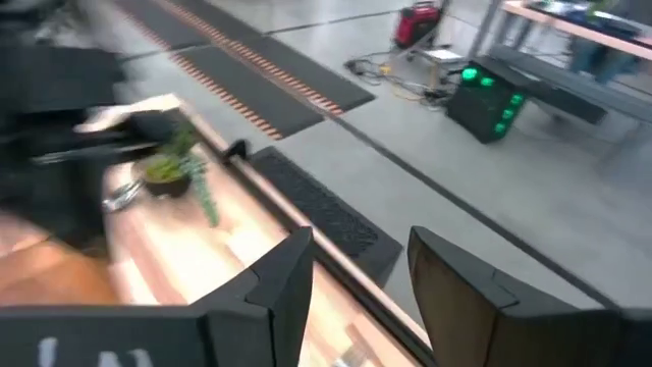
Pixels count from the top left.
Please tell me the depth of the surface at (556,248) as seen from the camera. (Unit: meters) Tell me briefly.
Seen from the camera, the surface at (556,248) lies at a depth of 1.852 meters.
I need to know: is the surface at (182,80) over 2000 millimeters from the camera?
yes
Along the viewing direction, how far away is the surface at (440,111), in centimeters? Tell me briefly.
The z-distance from the camera to the surface at (440,111) is 284.1 centimeters.
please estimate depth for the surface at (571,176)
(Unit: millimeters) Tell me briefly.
From the viewpoint of this photo, the surface at (571,176) is 2415 millimeters away.
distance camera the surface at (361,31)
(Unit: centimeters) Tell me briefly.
Along the camera's viewing axis, the surface at (361,31) is 408.8 centimeters out.
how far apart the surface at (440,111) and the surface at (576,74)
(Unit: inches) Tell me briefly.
From the surface at (440,111) to the surface at (576,74) it is 40.3 inches.
